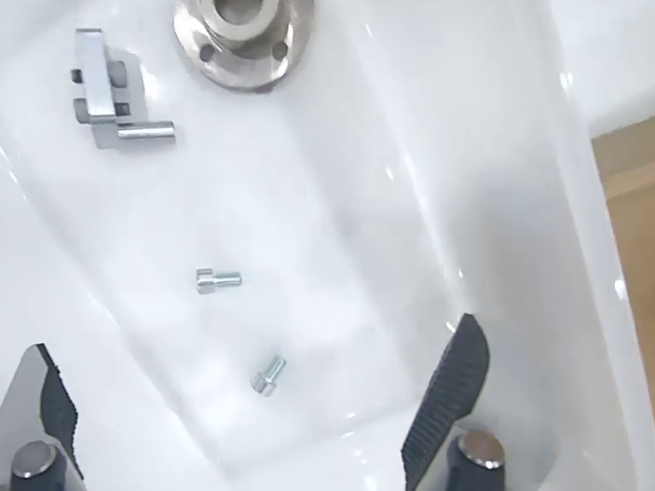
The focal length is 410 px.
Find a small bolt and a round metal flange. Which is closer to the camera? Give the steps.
Small bolt: pixel (266, 379), depth ≈ 22.3 cm
Round metal flange: pixel (243, 2), depth ≈ 16.4 cm
Compare the depths: 16.4 < 22.3
Closer to the camera: round metal flange
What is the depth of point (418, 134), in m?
0.183
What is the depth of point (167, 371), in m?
0.229
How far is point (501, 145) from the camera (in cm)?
16.7
